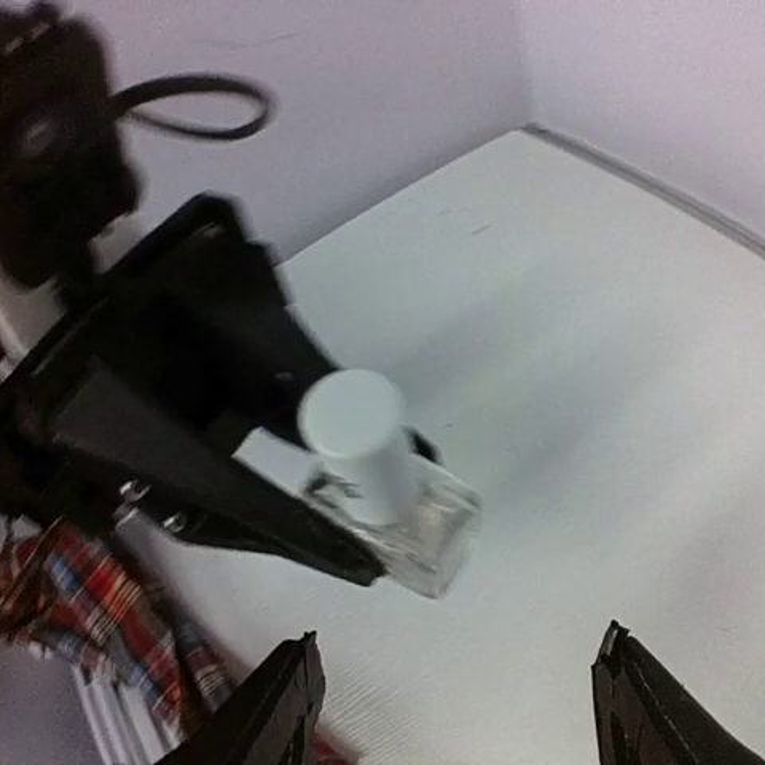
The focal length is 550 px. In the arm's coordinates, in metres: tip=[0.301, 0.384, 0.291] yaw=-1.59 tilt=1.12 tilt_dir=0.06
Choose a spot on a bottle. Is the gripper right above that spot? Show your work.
Bottle: at (418, 518)
Spot straight below the gripper: (539, 717)
Offset right in the image ~ -0.012 m
Offset up in the image ~ 0.031 m
Image right, in the arm's axes = (cos(yaw), sin(yaw)) = (cos(-1.59), sin(-1.59)) = (-0.019, -1.000)
Image up, in the arm's axes = (-sin(yaw), cos(yaw)) = (1.000, -0.019)
Move = offset right * image right + offset up * image up = -0.012 * (-0.019, -1.000) + 0.031 * (1.000, -0.019) = (0.031, 0.011) m
New position = tip + move = (0.301, 0.384) + (0.031, 0.011) = (0.332, 0.395) m
Length of the move = sqrt(0.031**2 + 0.011**2) = 0.033 m
Lined up (within 0.02 m)? 0.033 >= 0.02, so no
